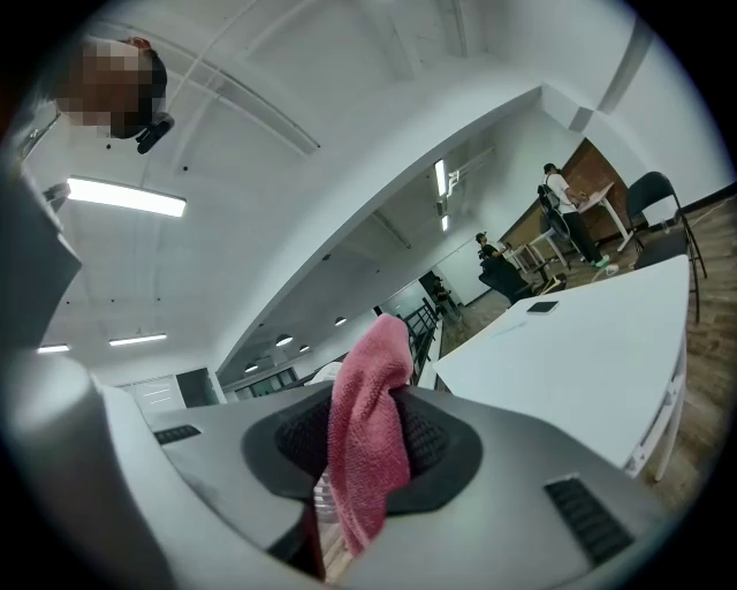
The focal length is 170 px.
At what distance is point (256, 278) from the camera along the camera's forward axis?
2.407m

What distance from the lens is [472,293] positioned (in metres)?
4.993

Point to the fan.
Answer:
(325, 371)

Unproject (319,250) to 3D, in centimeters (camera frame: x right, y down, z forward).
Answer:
(-52.9, -47.2, 187.6)

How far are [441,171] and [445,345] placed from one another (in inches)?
136.87

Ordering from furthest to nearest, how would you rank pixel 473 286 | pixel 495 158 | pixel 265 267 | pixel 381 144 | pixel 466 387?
pixel 473 286
pixel 495 158
pixel 265 267
pixel 381 144
pixel 466 387

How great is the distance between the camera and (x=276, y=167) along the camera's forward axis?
1949mm

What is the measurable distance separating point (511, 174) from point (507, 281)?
313.5cm

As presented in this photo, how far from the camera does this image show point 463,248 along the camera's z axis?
5.069 meters

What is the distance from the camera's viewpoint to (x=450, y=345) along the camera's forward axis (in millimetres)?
3232

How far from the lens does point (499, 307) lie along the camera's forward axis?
125.39 inches

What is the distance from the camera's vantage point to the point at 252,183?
1.961m

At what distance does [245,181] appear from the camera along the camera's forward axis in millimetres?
1874

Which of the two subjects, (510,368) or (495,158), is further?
(495,158)

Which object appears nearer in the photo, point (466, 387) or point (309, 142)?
point (466, 387)

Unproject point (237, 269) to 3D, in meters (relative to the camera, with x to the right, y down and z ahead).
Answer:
(-2.257, -0.416, 2.617)

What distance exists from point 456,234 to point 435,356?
4.063 m

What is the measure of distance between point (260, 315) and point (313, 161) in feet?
7.619

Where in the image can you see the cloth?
[370, 443]
